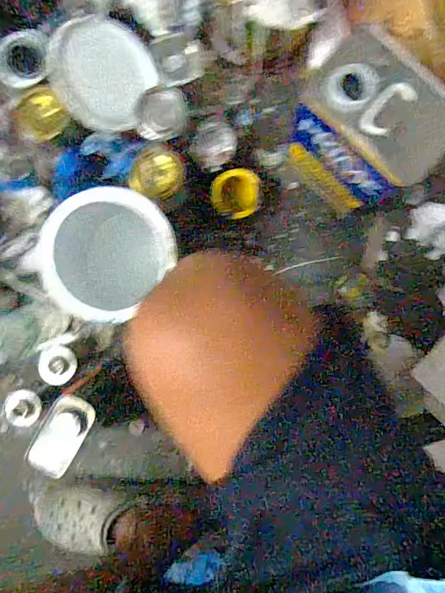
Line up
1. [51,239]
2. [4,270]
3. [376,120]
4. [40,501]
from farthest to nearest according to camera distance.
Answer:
[40,501]
[4,270]
[51,239]
[376,120]

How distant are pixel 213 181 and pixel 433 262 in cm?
38.6

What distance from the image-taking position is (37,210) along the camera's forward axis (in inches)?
26.32

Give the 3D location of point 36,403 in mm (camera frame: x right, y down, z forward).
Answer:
(-278, 160, 629)

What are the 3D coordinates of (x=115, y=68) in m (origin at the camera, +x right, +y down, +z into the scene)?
(-0.154, -0.330, 0.610)

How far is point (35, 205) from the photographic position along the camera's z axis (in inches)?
26.25

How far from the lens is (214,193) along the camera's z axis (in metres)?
0.642

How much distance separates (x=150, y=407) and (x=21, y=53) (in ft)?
1.786

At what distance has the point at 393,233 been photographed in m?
0.703

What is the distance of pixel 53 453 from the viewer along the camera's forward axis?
54.9 centimetres

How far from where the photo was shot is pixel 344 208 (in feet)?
2.289

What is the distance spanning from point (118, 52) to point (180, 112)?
13.8 cm

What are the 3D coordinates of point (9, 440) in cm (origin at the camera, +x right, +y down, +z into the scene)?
(-38.0, 25.7, 75.2)

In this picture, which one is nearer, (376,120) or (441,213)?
(376,120)

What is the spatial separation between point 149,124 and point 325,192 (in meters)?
0.302

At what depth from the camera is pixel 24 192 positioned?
0.656 metres

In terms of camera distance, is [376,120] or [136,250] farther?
[136,250]

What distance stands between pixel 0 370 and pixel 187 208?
43.2cm

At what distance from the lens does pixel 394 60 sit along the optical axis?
0.469 meters

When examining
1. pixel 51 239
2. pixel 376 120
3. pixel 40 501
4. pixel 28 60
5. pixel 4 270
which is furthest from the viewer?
pixel 40 501

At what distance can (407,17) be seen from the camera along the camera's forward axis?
0.531m

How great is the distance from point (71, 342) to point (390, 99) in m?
0.578

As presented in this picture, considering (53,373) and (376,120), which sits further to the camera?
(53,373)
